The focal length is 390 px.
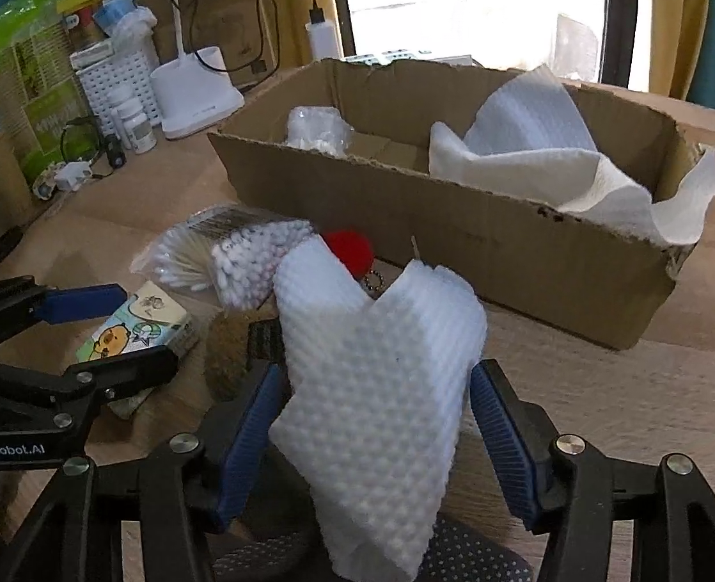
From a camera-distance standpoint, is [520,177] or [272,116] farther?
[272,116]

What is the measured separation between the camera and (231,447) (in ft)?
0.261

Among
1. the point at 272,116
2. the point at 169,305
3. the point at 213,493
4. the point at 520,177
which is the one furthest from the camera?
the point at 272,116

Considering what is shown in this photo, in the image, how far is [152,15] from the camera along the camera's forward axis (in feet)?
1.164

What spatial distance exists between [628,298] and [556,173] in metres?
0.061

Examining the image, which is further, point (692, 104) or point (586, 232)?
point (692, 104)

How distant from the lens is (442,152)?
202 mm

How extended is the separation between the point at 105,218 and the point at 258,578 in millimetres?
328

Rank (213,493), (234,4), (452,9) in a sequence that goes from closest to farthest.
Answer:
(213,493) → (234,4) → (452,9)

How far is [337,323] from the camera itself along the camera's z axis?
0.423ft

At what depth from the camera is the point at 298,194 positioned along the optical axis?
0.652 ft

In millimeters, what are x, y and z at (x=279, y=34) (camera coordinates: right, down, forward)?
(-123, -386, 499)

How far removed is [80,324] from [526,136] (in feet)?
1.026

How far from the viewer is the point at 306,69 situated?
0.872 feet

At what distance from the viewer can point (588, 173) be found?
13.5 centimetres

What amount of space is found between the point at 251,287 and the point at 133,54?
1.295 feet

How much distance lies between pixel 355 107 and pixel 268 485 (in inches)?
10.57

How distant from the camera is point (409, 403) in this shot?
10.4 cm

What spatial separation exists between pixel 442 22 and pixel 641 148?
6.812 feet

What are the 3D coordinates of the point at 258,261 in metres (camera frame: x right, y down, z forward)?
(-0.049, -0.014, 0.190)

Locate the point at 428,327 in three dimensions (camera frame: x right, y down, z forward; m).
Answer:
(0.022, 0.011, 0.118)

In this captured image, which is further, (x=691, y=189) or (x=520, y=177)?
(x=520, y=177)

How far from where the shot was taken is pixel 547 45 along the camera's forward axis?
5.043 feet
